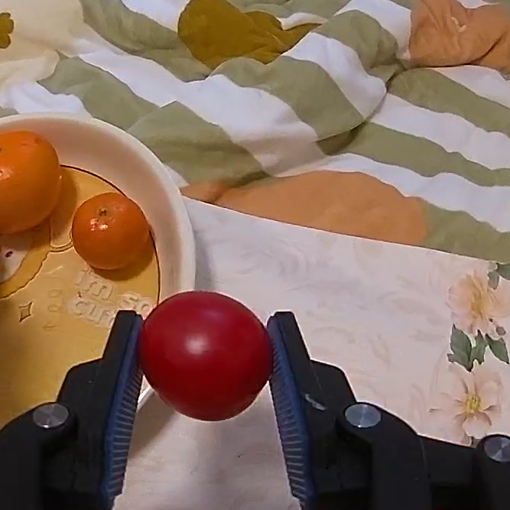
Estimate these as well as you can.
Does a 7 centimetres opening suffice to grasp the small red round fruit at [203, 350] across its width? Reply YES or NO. YES
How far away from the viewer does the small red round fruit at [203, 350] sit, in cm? 10.3 centimetres
